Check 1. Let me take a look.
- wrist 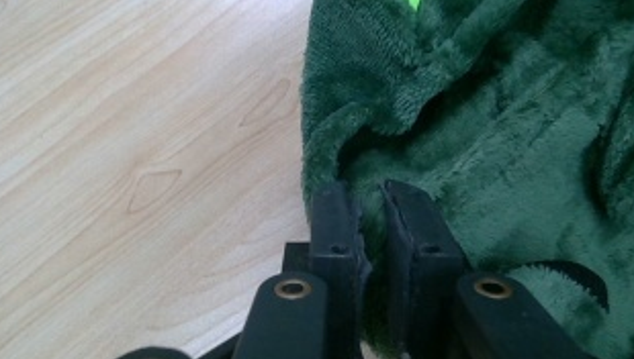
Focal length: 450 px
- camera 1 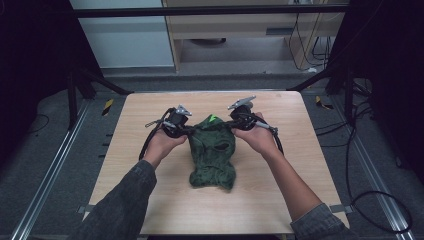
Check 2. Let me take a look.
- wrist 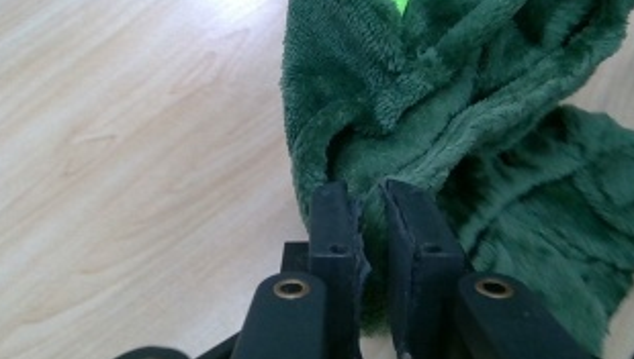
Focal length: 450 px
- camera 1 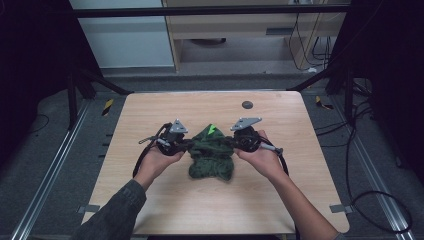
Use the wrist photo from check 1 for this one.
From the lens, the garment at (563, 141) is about 0.125 m away.
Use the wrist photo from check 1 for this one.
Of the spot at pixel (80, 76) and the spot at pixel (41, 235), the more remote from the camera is the spot at pixel (80, 76).
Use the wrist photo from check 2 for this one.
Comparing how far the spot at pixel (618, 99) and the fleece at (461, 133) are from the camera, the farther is the spot at pixel (618, 99).
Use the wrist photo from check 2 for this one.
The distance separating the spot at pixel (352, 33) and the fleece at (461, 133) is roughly 0.038 m.
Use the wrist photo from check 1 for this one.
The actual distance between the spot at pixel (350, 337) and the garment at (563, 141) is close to 0.089 m.
